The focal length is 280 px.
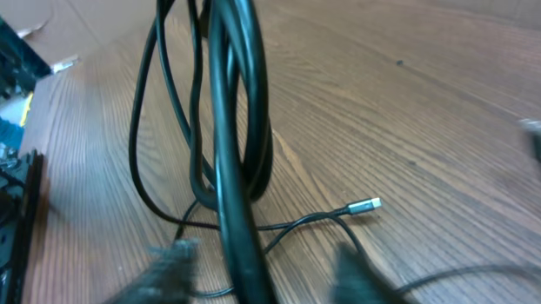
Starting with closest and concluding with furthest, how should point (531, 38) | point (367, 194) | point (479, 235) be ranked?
point (479, 235), point (367, 194), point (531, 38)

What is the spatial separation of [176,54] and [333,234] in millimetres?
547

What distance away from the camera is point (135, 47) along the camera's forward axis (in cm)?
73.9

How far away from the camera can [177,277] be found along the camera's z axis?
7.5 centimetres

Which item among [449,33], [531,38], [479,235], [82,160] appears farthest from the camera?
[82,160]

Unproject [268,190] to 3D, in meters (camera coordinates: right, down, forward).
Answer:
(-0.003, 0.045, 0.331)

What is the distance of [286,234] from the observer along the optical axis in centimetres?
29.0

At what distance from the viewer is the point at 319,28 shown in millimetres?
539

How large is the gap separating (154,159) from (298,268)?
0.275m

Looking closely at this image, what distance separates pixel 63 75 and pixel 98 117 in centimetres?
33.9

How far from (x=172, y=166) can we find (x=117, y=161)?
0.112 metres

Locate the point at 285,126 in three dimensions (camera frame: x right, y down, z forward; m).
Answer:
(0.021, -0.035, 0.391)

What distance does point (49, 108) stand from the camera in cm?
65.0

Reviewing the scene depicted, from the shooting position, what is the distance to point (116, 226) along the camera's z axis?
0.361 meters

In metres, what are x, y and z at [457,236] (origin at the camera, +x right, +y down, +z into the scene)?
(0.163, 0.074, 0.245)

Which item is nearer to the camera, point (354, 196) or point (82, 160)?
point (354, 196)

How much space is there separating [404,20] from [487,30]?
4.86 inches

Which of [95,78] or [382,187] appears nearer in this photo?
[382,187]

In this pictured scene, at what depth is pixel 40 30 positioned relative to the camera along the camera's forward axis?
727 millimetres

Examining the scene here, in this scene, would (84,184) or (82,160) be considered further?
(82,160)

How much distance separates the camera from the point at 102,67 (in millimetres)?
715

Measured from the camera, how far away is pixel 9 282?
1.077 ft

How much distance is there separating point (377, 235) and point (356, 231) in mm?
19
